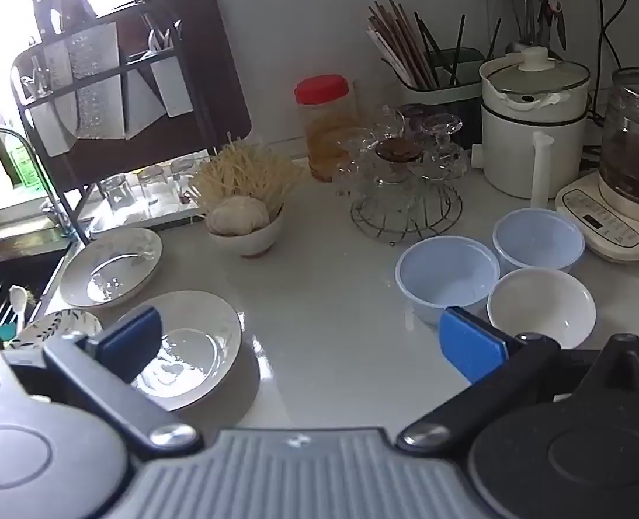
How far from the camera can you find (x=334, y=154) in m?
0.725

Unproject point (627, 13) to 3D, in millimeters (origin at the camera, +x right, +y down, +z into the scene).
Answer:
(702, -513, 652)

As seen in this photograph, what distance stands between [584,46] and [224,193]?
0.794 m

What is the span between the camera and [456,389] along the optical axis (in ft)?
1.339

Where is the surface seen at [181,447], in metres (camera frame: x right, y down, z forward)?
(-0.019, 0.028, 0.056)

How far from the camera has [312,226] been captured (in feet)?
2.155

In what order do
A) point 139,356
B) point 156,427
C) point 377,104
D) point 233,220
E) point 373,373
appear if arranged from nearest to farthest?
point 156,427 < point 139,356 < point 373,373 < point 233,220 < point 377,104

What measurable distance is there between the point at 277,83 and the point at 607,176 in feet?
1.884

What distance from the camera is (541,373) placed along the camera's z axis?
0.078 metres

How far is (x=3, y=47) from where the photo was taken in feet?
2.290

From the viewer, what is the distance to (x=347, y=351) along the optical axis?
47.1 cm

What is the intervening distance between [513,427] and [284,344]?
1.462ft

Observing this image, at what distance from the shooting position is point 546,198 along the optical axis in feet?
1.750

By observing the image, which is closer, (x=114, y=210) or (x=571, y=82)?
(x=571, y=82)

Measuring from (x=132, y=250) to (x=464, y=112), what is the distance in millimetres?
612

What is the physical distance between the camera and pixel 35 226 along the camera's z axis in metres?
0.827

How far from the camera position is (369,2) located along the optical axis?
642 millimetres

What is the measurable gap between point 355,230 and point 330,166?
15.9 cm

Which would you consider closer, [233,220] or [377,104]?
[233,220]

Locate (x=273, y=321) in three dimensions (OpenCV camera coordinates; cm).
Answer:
(-5.6, 7.7, 52.2)

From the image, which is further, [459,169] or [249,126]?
[249,126]

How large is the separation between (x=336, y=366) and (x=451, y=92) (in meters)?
0.468

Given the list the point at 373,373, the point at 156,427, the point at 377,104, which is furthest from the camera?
the point at 377,104
